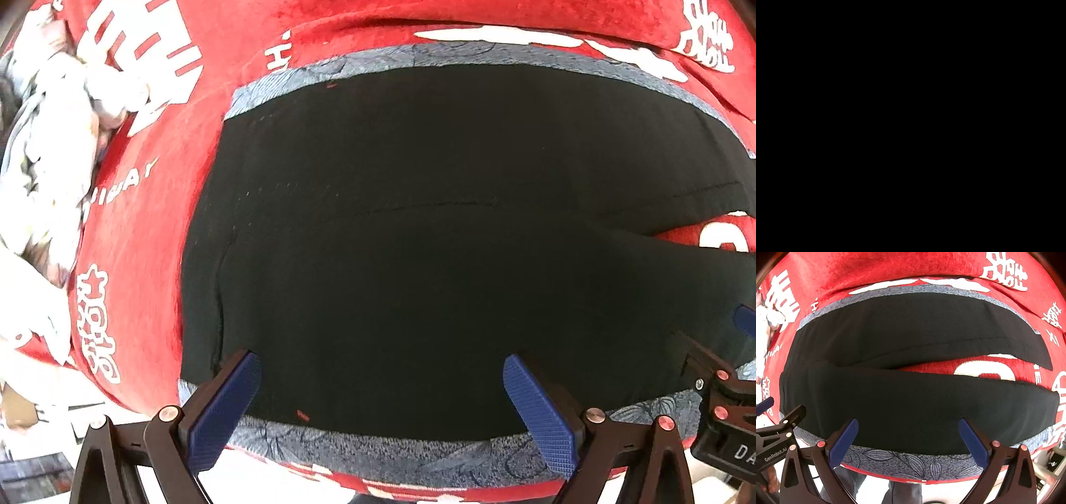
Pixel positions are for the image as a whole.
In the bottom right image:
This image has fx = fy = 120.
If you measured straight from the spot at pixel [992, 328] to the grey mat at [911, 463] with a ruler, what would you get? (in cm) The distance is about 25.4 centimetres.
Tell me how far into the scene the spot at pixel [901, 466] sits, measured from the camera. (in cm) The spot at pixel [901, 466] sits about 14.9 centimetres away.
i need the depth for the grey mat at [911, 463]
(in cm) Close to 14.6 centimetres.
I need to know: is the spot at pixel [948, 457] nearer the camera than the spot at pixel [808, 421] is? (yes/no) yes
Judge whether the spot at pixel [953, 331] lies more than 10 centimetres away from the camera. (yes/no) yes
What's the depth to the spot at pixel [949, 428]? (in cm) Roughly 14.0 centimetres from the viewpoint.
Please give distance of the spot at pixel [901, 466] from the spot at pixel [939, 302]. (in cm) I get 28.3 centimetres.
